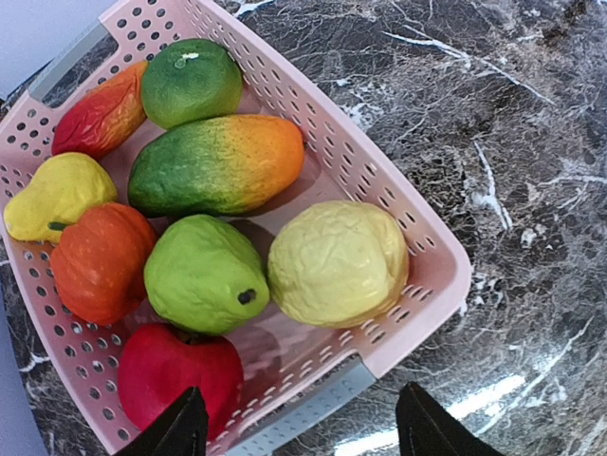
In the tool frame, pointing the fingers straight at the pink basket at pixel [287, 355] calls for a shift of 8 millimeters to the left and 75 millimeters down.
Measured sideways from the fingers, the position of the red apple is 69 millimeters to the left.
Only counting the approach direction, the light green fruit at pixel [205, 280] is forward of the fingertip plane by 57 millimeters.
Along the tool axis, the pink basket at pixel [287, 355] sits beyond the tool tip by 93 millimeters.
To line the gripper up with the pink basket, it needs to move 8 millimeters to the left.
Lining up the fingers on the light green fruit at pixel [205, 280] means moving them 43 millimeters to the left and 9 millimeters up.
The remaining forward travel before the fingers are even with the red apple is 43 millimeters.
